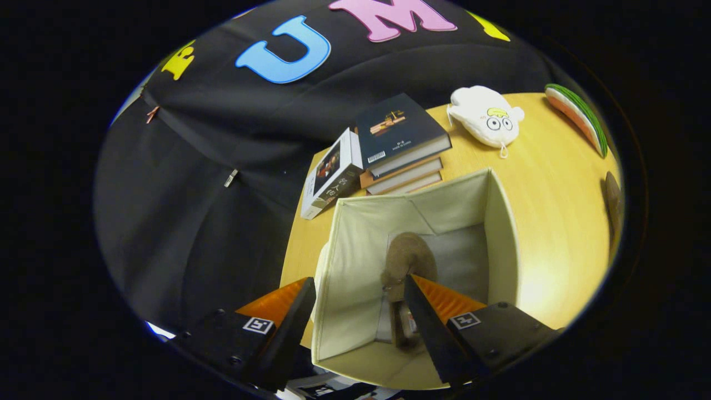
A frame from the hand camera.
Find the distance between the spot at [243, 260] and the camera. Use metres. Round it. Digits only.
0.71
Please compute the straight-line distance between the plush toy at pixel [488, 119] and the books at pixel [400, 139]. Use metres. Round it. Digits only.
0.20
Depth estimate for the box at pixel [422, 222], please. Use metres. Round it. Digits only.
0.27
